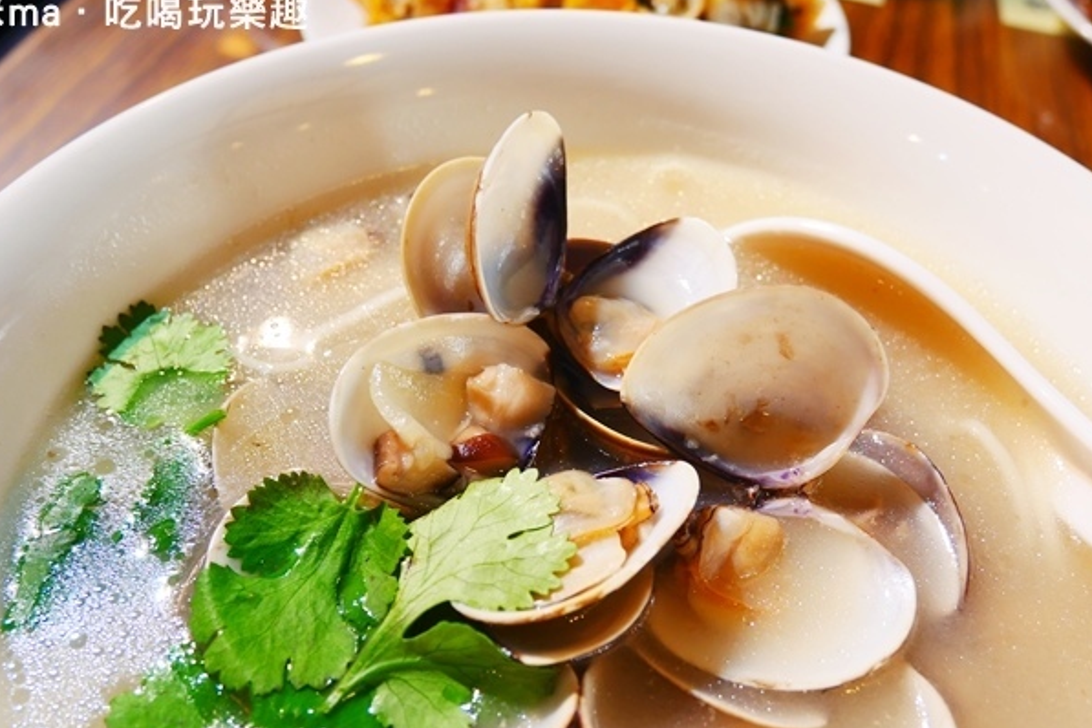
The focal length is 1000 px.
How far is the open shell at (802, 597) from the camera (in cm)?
16.8
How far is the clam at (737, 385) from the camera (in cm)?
17.3
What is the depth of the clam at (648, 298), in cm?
19.7
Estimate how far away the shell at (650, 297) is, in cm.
19.7
